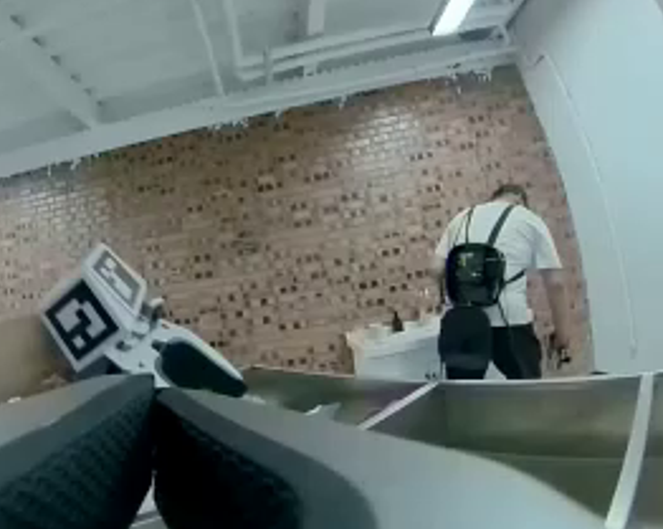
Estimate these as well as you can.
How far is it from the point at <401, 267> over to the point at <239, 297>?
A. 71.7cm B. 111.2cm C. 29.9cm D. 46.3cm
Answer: B. 111.2cm
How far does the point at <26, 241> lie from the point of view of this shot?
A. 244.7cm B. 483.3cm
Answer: A. 244.7cm
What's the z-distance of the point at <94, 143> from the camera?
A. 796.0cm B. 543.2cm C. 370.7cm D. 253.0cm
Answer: D. 253.0cm
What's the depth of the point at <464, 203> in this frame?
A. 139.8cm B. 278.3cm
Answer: B. 278.3cm
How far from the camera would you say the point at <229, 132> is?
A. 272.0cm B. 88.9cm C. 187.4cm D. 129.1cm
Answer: A. 272.0cm
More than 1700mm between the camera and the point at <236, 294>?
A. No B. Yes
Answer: B. Yes
